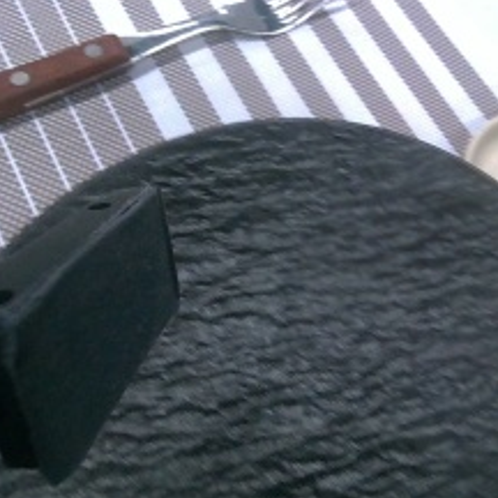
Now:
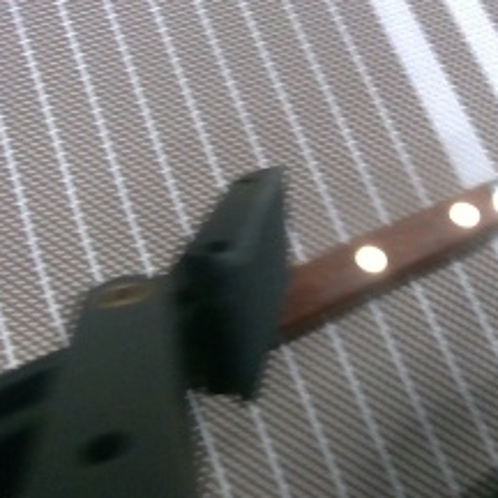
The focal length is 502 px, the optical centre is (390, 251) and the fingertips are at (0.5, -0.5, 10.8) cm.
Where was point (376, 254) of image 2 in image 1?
[24, 75]
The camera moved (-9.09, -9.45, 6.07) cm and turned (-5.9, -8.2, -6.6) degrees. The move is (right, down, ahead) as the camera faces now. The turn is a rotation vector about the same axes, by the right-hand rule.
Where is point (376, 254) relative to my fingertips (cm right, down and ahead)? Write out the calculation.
In image 1: (24, 75)
Lens distortion: small
Corrected for the turn = (24, 75) rotated by (5.9, 8.2, 6.6) degrees = (135, -3)
Parallax in y = -3 - 254 = -257 px
Pixels from centre = -3 - 251 = -254 px
Depth = (focal length × move down - pixels from centre × move ahead) / parallax = (502 × (-9.45) - (-254) × 6.07) / (-257) = (-4743.9 - (-1541.78)) / (-257) = -3202.12 / (-257) = 12.5 cm
Right of the camera = (x - centre x) × depth / focal length = (376 - 390) × 12.5 / 502 = -0.3 cm
Down from the camera = (y - centre y) × depth / focal length = (254 - 251) × 12.5 / 502 = 0.1 cm
Offset = (right, down, depth) - fingertips = (-0.3, 0.1, 12.5) - (0.5, -0.5, 10.8) = (-0.8, 0.6, 1.7) cm
Would the fingertips close on that exact spot? maybe
